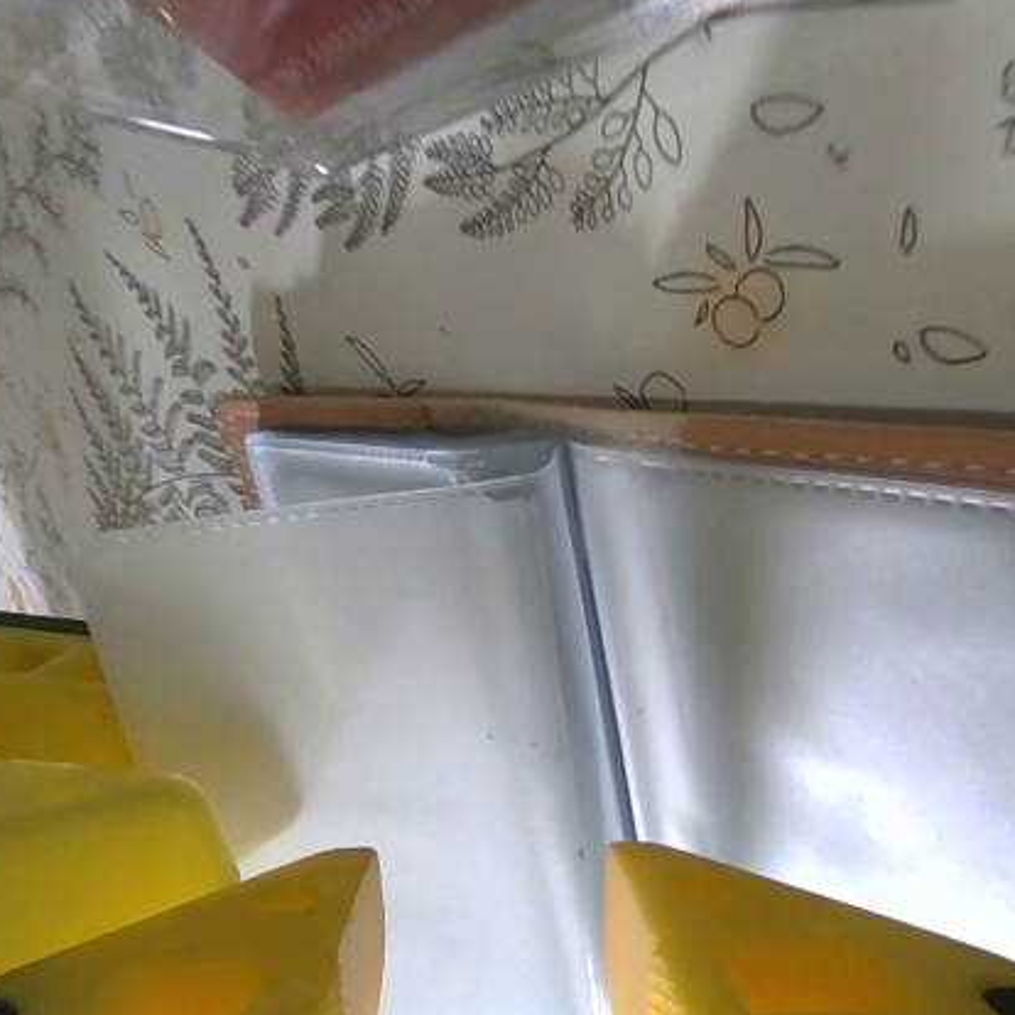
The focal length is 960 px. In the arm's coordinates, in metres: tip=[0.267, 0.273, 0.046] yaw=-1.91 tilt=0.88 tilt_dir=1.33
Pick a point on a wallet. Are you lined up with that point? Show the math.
Wallet: at (506, 638)
Going straight down, the gripper lands at: (692, 749)
Gap right in the picture ≈ -0.019 m
Gap up in the picture ≈ 0.011 m
Picture right, in the arm's axes = (cos(yaw), sin(yaw)) = (cos(-1.91), sin(-1.91)) = (-0.333, -0.943)
Picture up, in the arm's axes = (-sin(yaw), cos(yaw)) = (0.943, -0.333)
Move = gap right × picture right + gap up × picture up = -0.019 × (-0.333, -0.943) + 0.011 × (0.943, -0.333) = (0.017, 0.014) m
Goal = tip + move = (0.267, 0.273) + (0.017, 0.014) = (0.284, 0.287) m
Distance to move = √(0.017² + 0.014²) = 0.022 m
Lined up (within 0.02 m)? 0.022 ≥ 0.02, so no
